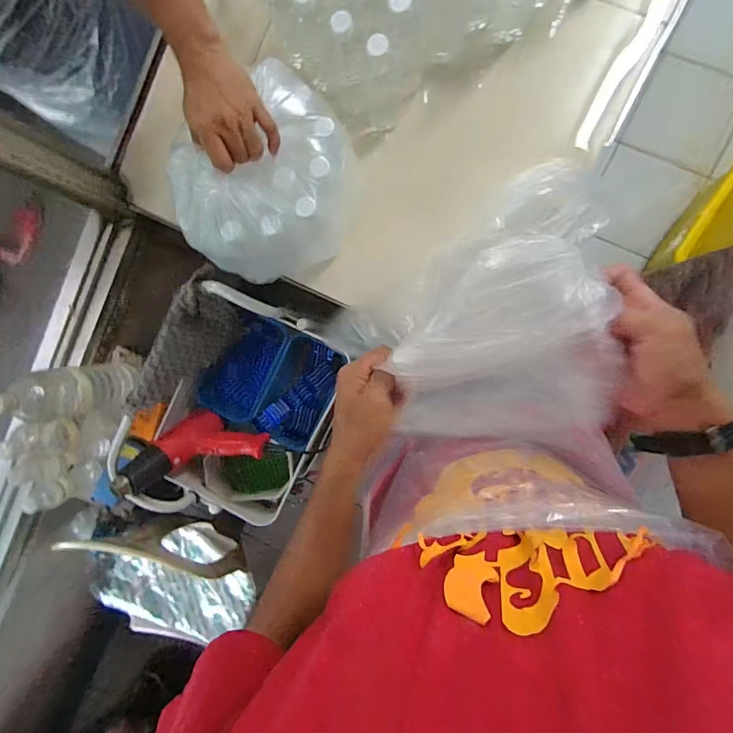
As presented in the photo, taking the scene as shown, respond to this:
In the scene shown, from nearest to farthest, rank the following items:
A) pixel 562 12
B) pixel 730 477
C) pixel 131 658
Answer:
pixel 730 477 → pixel 562 12 → pixel 131 658

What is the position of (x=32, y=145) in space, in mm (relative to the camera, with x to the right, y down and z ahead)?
(-486, -320, 575)

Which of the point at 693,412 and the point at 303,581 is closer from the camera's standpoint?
the point at 693,412

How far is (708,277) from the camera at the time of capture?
36.07 inches

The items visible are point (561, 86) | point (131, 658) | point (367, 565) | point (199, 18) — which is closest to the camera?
point (367, 565)

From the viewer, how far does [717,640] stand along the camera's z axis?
0.696 feet

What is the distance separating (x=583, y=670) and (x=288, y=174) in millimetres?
564

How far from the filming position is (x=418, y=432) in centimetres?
46.0

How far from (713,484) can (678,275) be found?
2.925 ft

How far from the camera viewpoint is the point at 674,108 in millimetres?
1315

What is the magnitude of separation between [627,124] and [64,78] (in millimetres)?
1582

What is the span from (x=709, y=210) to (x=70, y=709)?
270.7 cm

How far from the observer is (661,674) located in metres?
0.204

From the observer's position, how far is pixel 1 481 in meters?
0.878

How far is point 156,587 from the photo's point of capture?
1259 millimetres

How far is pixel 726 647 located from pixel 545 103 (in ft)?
3.081

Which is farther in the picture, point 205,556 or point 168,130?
point 205,556

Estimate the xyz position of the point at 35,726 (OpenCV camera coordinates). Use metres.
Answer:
(-1.143, 1.233, 1.394)

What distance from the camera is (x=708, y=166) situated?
1.373m

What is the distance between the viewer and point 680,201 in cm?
143.4

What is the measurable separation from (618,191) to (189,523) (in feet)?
5.943

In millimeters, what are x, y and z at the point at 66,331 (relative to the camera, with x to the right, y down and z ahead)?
(-628, -74, 836)
